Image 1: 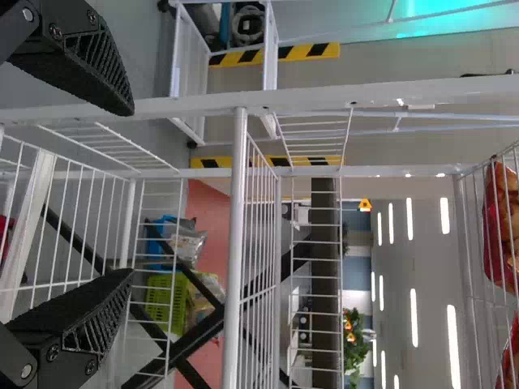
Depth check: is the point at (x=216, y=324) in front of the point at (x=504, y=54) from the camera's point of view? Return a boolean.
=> true
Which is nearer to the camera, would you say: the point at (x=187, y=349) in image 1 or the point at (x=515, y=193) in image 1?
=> The point at (x=515, y=193) in image 1 is closer to the camera.
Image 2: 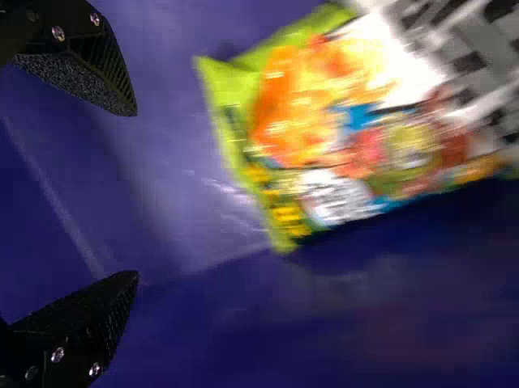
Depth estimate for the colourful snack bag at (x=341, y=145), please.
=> It's roughly 20.3 cm from the lens.
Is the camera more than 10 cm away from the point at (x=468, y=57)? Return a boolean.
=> true
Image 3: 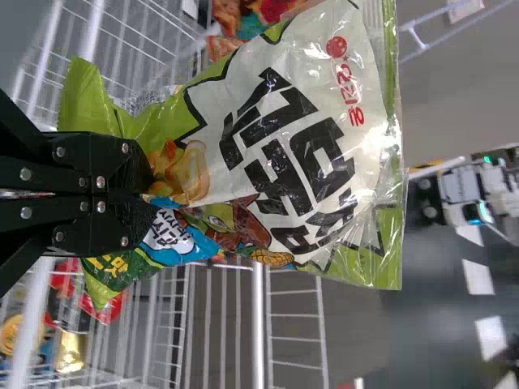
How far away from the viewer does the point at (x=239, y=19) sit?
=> Roughly 47.4 cm.
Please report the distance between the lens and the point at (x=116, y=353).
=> Looks like 56.7 cm.
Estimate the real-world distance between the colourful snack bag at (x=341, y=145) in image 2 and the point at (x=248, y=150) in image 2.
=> It's about 6.5 cm.
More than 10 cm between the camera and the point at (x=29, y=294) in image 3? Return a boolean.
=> true
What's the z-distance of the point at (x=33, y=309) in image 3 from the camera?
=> About 24.7 cm from the camera.
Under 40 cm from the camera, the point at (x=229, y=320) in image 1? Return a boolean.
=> true
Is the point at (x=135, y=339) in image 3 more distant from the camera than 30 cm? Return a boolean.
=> true
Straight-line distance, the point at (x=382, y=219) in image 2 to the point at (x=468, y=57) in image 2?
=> Close to 10.9 cm.
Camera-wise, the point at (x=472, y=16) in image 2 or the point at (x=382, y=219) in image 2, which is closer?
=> The closer one is the point at (x=472, y=16) in image 2.
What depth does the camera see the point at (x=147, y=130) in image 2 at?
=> The point at (x=147, y=130) in image 2 sits about 30.0 cm away.
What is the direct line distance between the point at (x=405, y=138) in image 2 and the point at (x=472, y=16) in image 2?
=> Around 7.2 cm, point to point.
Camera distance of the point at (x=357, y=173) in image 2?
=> The depth is 20.6 cm.
